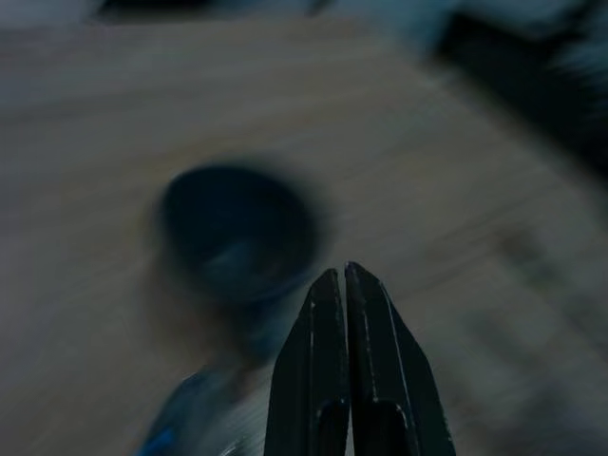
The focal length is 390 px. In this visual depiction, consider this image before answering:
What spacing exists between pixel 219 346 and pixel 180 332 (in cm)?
2.5

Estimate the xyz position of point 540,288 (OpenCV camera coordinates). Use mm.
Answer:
(187, 50, 310)

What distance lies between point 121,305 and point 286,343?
0.182m

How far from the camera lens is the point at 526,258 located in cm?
32.9

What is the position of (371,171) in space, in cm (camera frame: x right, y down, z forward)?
(5.9, -5.1, 35.8)

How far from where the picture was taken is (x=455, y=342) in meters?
0.263

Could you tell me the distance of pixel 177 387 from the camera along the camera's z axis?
205mm

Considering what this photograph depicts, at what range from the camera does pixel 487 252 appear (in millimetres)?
325

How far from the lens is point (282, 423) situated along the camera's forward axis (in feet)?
0.208

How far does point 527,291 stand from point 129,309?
0.290m

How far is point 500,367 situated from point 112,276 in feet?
0.844

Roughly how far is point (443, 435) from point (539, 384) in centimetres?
24.4

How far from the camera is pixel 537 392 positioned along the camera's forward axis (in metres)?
0.251

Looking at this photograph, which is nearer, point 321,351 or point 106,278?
point 321,351

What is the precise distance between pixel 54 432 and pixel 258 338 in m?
0.107

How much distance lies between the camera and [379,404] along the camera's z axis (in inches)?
2.56

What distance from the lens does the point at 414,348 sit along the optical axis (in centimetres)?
7.7

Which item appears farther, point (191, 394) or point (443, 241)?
point (443, 241)

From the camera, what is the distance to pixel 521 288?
1.006ft

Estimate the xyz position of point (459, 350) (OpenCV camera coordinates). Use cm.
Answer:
(10.2, 8.3, 26.0)

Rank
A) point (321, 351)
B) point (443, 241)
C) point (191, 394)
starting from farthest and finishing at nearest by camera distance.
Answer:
point (443, 241) > point (191, 394) > point (321, 351)

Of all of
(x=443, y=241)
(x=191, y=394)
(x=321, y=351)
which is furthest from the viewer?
(x=443, y=241)
